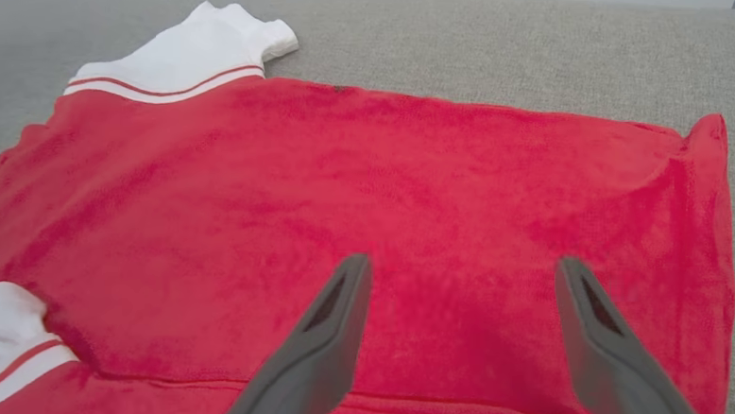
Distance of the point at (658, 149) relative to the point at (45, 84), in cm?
About 45.7 cm.

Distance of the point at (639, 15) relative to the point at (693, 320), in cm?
About 23.3 cm.

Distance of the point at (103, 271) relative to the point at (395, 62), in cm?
About 21.1 cm.

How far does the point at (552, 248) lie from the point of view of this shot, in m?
About 0.210 m.

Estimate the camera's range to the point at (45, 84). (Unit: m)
About 0.416 m.

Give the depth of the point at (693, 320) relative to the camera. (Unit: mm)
About 174 mm.

